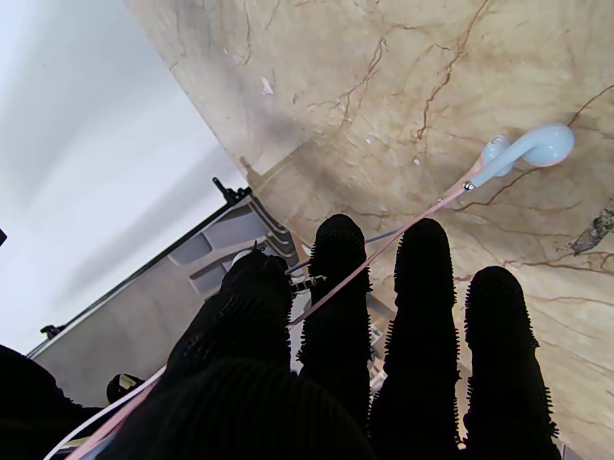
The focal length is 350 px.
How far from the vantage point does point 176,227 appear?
1642 millimetres

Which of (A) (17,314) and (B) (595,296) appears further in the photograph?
(A) (17,314)

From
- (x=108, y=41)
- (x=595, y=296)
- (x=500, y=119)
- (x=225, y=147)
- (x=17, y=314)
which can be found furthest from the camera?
(x=17, y=314)

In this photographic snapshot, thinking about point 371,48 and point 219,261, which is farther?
point 219,261

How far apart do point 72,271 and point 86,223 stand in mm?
231

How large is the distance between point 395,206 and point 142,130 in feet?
4.542

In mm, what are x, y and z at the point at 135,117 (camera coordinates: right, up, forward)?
(-656, 432, 1405)

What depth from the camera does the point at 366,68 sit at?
22.0cm

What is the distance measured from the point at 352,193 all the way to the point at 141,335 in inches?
29.69

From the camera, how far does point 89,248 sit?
60.12 inches

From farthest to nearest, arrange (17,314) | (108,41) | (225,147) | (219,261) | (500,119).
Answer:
(17,314)
(108,41)
(219,261)
(225,147)
(500,119)

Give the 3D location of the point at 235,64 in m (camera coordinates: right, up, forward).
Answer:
(-0.078, 0.184, 0.402)

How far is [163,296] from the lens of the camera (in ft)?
3.022

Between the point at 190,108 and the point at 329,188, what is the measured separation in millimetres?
1246

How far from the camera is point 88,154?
1392 millimetres

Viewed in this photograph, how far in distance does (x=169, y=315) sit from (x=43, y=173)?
0.872m

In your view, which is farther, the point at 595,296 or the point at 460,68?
the point at 595,296

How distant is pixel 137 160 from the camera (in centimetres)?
147.1

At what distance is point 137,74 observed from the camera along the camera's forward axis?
53.34 inches

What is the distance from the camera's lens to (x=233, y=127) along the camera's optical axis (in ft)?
1.974

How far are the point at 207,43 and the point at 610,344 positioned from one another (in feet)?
1.573

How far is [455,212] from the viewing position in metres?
0.243

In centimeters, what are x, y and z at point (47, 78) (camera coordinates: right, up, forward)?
(-87.5, 51.1, 125.5)
